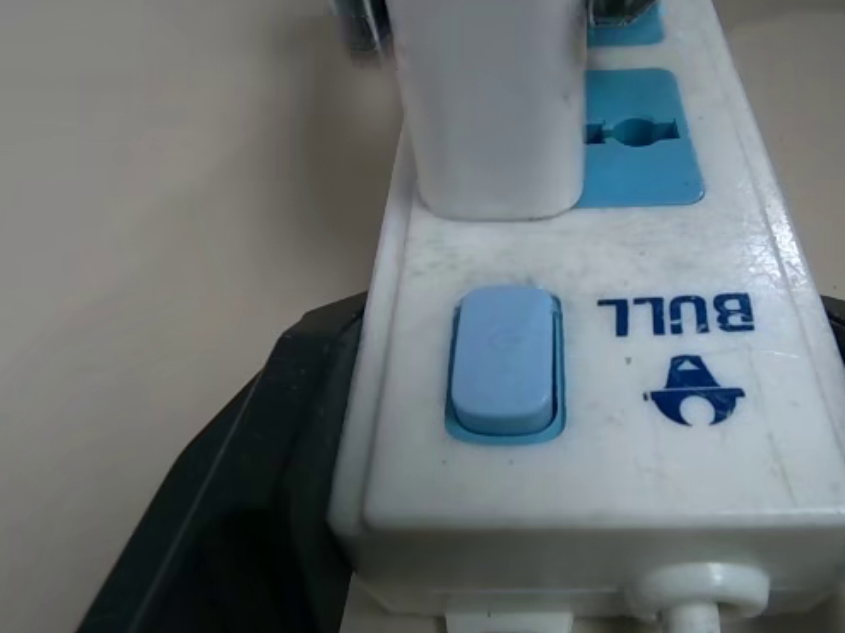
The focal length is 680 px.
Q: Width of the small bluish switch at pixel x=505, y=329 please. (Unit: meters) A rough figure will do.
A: Maybe 0.01 m.
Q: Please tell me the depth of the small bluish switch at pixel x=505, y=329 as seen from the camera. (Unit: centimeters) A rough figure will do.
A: 8 cm or so.
